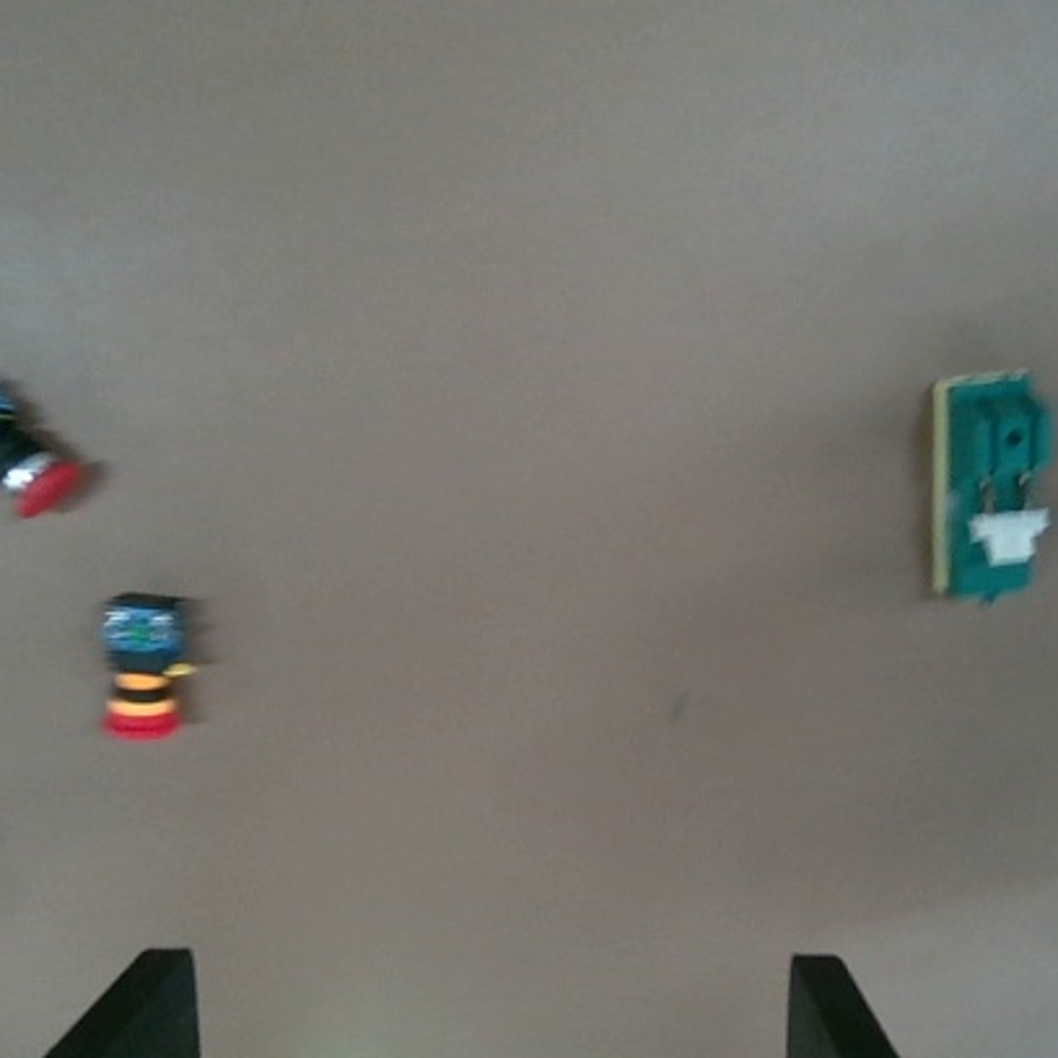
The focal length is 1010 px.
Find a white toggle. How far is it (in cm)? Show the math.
Position in the image: (1004, 530)
Edges: (974, 541), (1038, 536)
Apparent size = √((1038 − 974)² + (541 − 536)²) = 64 px
Physical size ≈ 3.4 cm
Distance = focal length × physical size ÷ apparent size = 1010 × 3.4 ÷ 64 = 53.7 cm
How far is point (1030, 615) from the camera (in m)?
0.61
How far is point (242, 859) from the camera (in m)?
0.60
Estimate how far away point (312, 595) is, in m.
0.56
